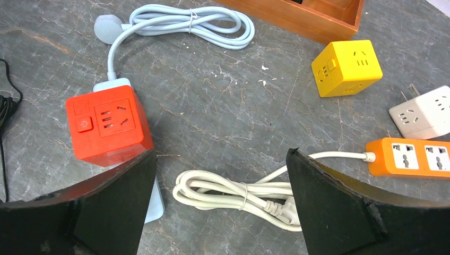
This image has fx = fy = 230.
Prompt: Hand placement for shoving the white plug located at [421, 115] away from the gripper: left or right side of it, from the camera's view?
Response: left

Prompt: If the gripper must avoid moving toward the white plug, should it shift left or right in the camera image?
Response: left

